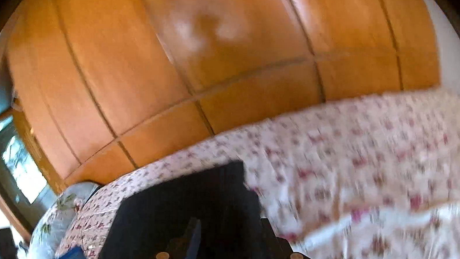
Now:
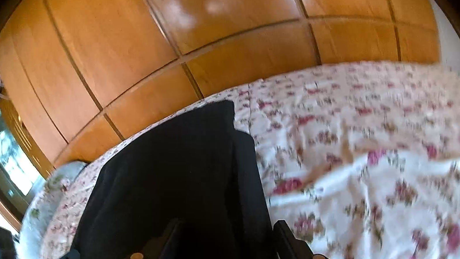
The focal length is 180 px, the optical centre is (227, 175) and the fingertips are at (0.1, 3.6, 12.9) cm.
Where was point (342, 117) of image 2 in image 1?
[338, 170]
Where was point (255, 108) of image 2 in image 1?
[263, 157]
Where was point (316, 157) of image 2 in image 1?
[310, 213]
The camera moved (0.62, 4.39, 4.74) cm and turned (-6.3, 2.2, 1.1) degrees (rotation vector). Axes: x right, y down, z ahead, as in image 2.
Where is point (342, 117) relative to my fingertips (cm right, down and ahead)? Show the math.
Same point in image 1: (338, 170)
Lens distortion: too large to triangulate
Depth by eye ≈ 20.2 cm
Right of the camera ≈ 16.0 cm
Down from the camera ≈ -8.1 cm
Offset = (right, down, depth) - fingertips = (16.0, -8.1, 20.2) - (0.1, 3.6, 12.9) = (15.9, -11.7, 7.3) cm
Is that point where the fingertips would close? no
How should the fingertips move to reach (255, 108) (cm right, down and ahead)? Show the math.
Same point in image 1: (263, 157)
Lens distortion: too large to triangulate
Depth by eye ≈ 31.0 cm
Right of the camera ≈ 5.2 cm
Down from the camera ≈ -12.1 cm
Offset = (right, down, depth) - fingertips = (5.2, -12.1, 31.0) - (0.1, 3.6, 12.9) = (5.1, -15.7, 18.1) cm
Is that point where the fingertips would close? no
